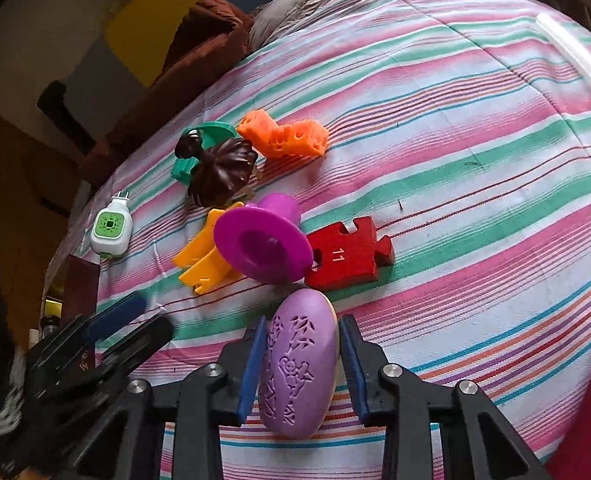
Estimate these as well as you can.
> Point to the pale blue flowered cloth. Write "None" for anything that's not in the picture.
None
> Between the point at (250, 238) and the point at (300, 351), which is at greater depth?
The point at (250, 238).
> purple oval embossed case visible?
Yes.
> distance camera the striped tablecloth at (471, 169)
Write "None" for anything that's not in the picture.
125 mm.
